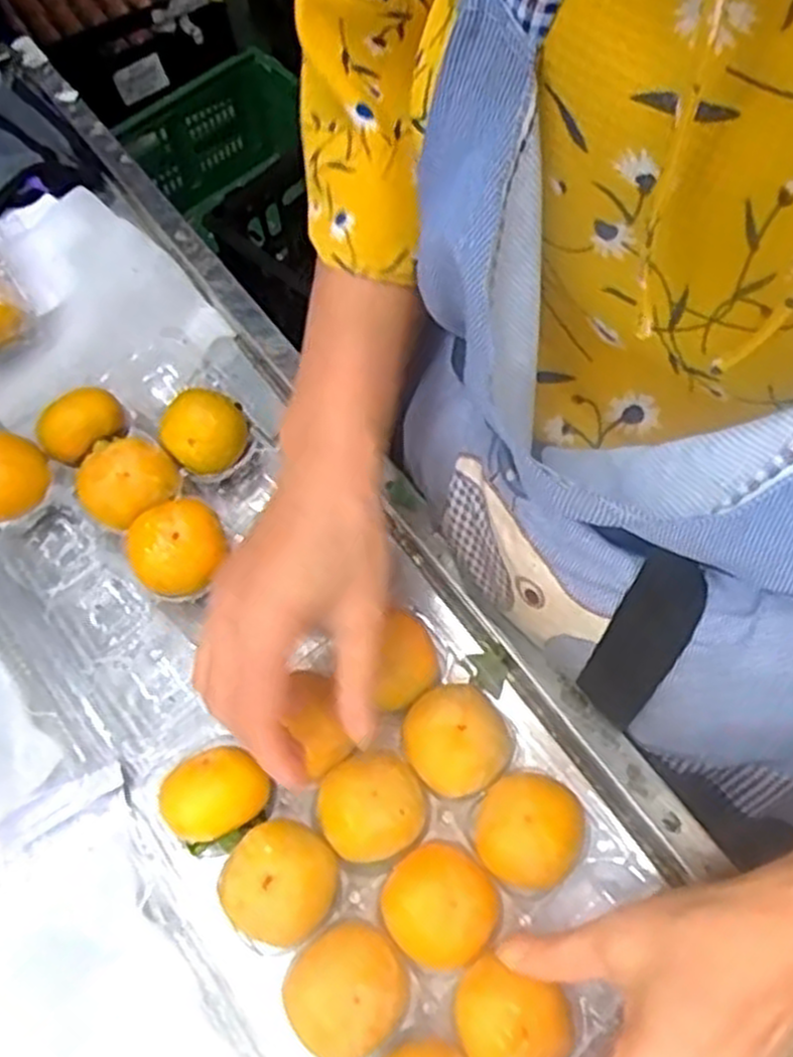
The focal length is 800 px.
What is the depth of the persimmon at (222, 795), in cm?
39.3
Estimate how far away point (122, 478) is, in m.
0.452
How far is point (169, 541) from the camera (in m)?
0.428
